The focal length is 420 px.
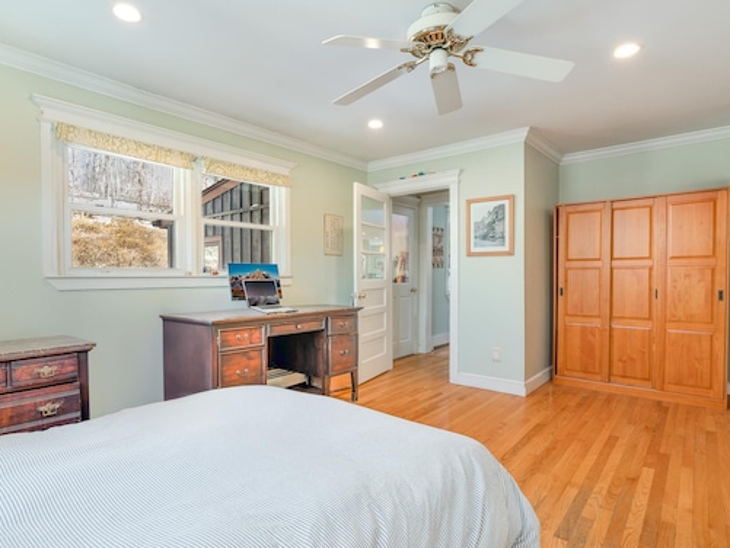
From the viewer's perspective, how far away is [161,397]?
296 cm

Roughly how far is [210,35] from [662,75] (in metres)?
2.82

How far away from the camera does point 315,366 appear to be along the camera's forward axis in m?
3.58

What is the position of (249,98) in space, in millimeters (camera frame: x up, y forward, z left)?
(1281, 3050, 848)

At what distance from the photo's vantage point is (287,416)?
4.78 ft

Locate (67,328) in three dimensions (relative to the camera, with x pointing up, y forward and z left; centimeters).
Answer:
(-34, 253, 187)

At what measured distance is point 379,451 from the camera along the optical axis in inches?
46.9

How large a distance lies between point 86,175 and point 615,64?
3467mm

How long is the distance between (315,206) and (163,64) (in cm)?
197

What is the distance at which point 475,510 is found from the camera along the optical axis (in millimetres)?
1183

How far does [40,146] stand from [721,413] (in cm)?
530

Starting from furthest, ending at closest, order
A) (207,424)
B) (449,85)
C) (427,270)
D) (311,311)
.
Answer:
1. (427,270)
2. (311,311)
3. (449,85)
4. (207,424)

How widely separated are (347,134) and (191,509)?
11.6 feet

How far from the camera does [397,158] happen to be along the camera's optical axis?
470cm

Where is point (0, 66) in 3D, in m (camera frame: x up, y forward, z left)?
(1.18, 2.33, 2.08)

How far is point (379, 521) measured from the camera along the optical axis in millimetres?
934

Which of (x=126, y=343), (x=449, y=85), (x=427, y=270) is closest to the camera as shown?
(x=449, y=85)

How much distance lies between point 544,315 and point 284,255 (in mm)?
2751

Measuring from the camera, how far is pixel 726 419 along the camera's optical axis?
131 inches

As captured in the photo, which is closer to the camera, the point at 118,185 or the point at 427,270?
the point at 118,185

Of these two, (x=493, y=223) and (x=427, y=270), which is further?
(x=427, y=270)

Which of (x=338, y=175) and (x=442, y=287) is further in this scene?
(x=442, y=287)

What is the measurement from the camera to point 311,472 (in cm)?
103
